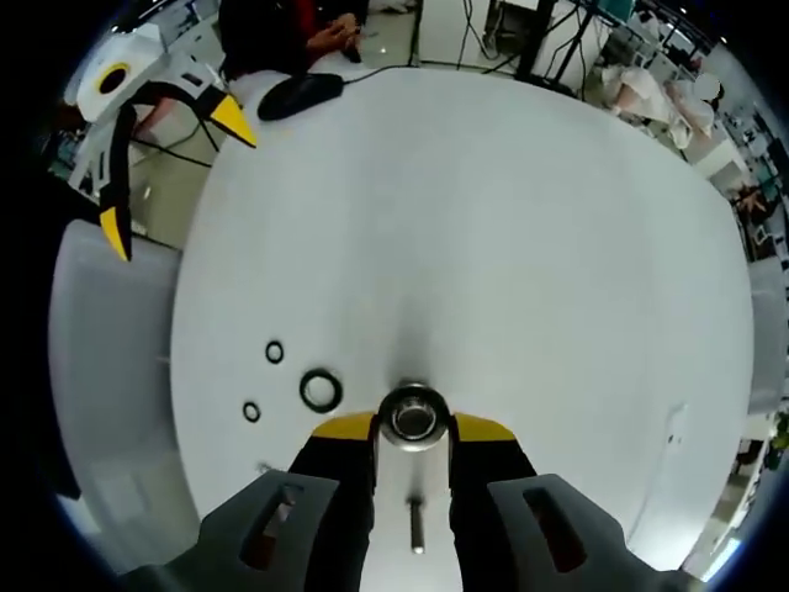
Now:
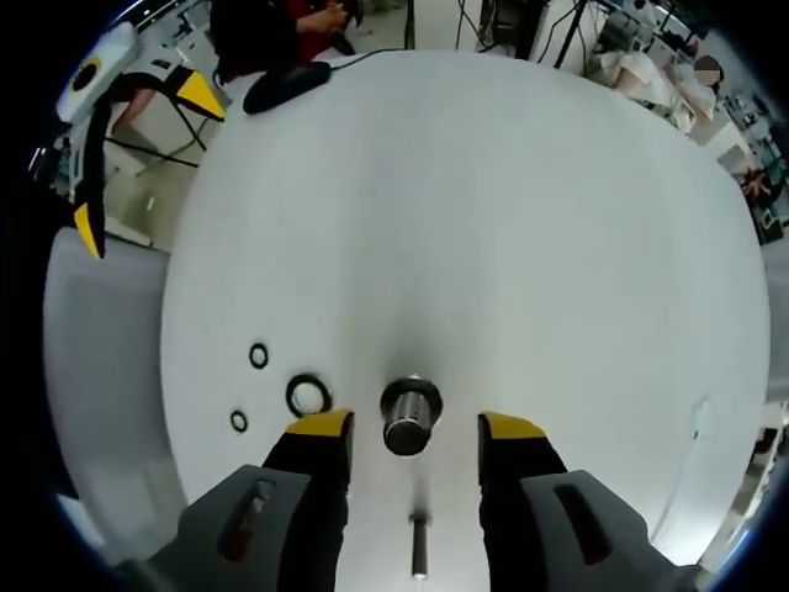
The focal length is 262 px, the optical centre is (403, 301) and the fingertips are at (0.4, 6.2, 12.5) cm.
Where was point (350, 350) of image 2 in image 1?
[358, 349]
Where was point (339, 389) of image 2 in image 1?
[348, 382]
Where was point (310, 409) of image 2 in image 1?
[322, 401]
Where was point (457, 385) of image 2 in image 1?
[450, 384]
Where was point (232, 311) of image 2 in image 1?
[247, 310]
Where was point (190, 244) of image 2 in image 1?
[204, 244]
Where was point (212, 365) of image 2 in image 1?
[226, 360]
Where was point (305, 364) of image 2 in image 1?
[317, 360]
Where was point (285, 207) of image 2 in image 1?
[300, 217]
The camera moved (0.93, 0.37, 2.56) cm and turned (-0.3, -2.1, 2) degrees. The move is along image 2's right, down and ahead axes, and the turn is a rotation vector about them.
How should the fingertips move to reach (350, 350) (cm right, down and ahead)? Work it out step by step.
Same point in image 1: (358, 349)
Lens distortion: small
Without the rotation = (358, 349) rotated by (0.3, 2.1, -2) degrees = (370, 349)
Shift in x = 370 − 350 = 20 px
Pixels from centre = 370 − 403 = -33 px
Depth = (focal length × move right − pixels from centre × move ahead) ÷ shift = (262 × 0.93 − (-33) × 2.56) ÷ 20 = (243.66 − (-84.48)) ÷ 20 = 328.14 ÷ 20 = 16.4 cm
Right of the camera ≈ -3.4 cm
Down from the camera ≈ 3.2 cm
From the fingertips = (right, down, depth) − fingertips = (-3.4, 3.2, 16.4) − (0.4, 6.2, 12.5) = (-3.8, -3.0, 3.9) cm
Is that point where the fingertips would close? no
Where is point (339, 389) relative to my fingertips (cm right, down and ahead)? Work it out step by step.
Same point in image 1: (348, 382)
Lens distortion: small
Without the rotation = (348, 382) rotated by (0.3, 2.1, -2) degrees = (361, 382)
Shift in x = 361 − 339 = 22 px
Pixels from centre = 361 − 403 = -42 px
Depth = (focal length × move right − pixels from centre × move ahead) ÷ shift = (262 × 0.93 − (-42) × 2.56) ÷ 22 = (243.66 − (-107.52)) ÷ 22 = 351.18 ÷ 22 = 16.0 cm
Right of the camera ≈ -4.2 cm
Down from the camera ≈ 5.7 cm
From the fingertips = (right, down, depth) − fingertips = (-4.2, 5.7, 16.0) − (0.4, 6.2, 12.5) = (-4.6, -0.5, 3.5) cm
Is that point where the fingertips would close? no
